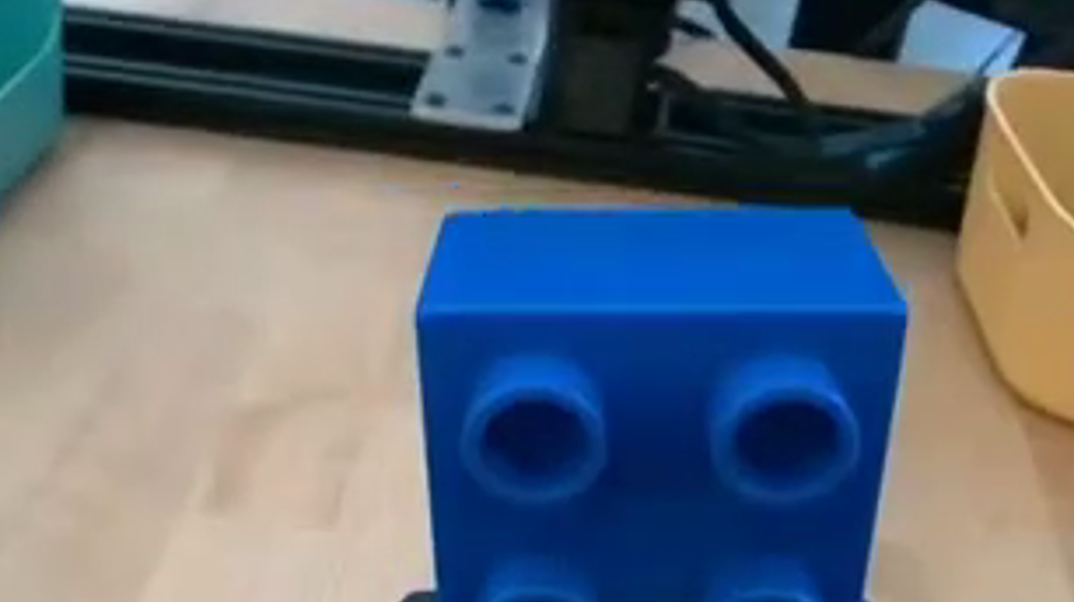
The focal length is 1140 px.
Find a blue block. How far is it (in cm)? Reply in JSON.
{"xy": [659, 344], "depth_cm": 7.3}
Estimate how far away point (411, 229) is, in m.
0.473
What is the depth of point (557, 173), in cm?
50.9
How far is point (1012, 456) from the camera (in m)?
0.400
